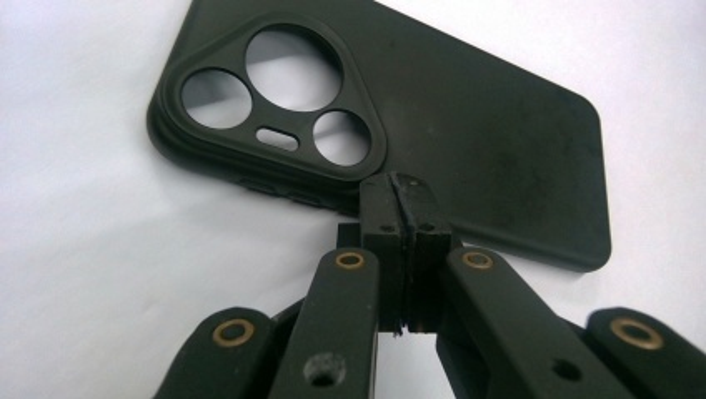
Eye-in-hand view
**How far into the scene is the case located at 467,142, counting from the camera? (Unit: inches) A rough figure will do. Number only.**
5

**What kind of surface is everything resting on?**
It's a plain, smooth white surface.

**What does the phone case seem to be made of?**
Matte silicone or soft plastic

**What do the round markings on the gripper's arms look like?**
They are small brass-coloured rings set into the dark arms.

